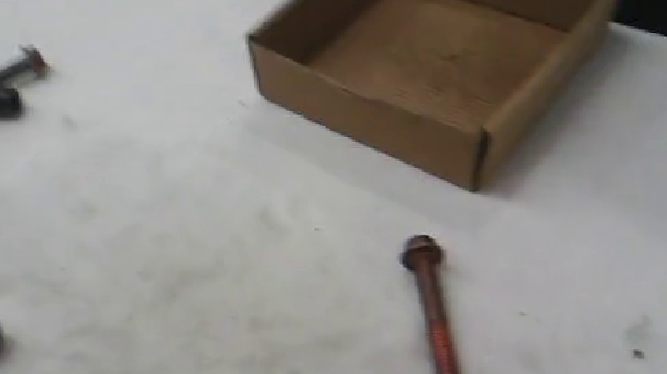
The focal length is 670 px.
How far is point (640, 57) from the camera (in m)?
0.40
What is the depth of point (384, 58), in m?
0.42
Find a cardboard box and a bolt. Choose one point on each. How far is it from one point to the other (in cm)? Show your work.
Cardboard box: at (432, 69), depth ≈ 41.0 cm
Bolt: at (424, 255), depth ≈ 31.4 cm
Offset across the image ≈ 11.8 cm
Depth offset = 41.0 - 31.4 = 9.6 cm
Distance = √(offset across the image² + depth offset²) = √(11.8² + 9.6²) = 15.2 cm
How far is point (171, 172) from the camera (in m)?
0.39
